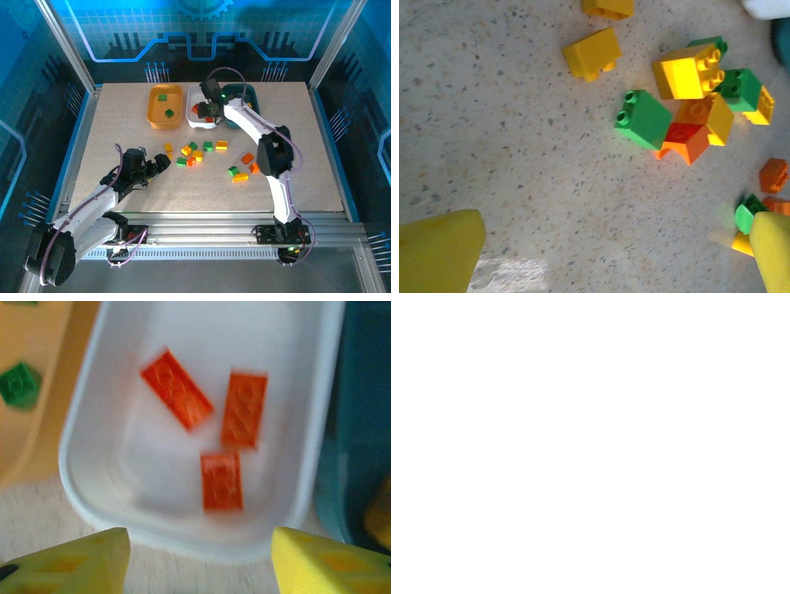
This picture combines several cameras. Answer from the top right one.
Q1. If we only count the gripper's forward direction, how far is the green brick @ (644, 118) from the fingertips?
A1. 10.4 cm forward.

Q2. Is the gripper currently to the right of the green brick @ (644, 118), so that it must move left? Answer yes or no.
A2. no

